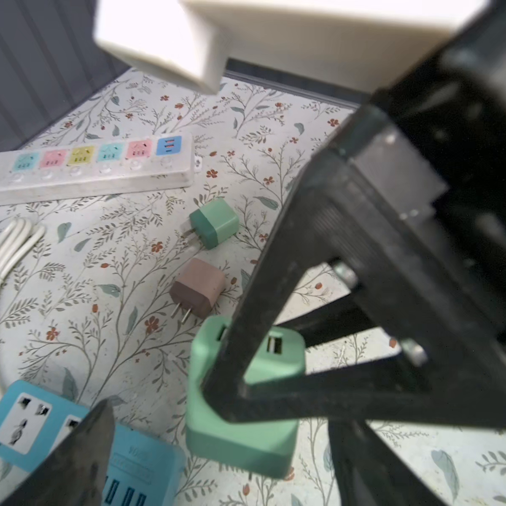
Input: After mirroring the image top-to-bottom, on which side of the gripper, left or right, would the blue power strip sit?
A: right
B: left
Output: B
Input: For an observer way out past the green plug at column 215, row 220 and the blue power strip, facing the camera, which would be the background object, the green plug or the blue power strip?
A: the blue power strip
B: the green plug
Output: A
Input: Suppose you trimmed away the left half of the picture. Would most of the blue power strip remain?
A: no
B: yes
Output: A
Input: If this were one lens of a stereo pair, which would show the larger disparity between left and right images: the blue power strip or the green plug?
A: the green plug
B: the blue power strip
Output: B
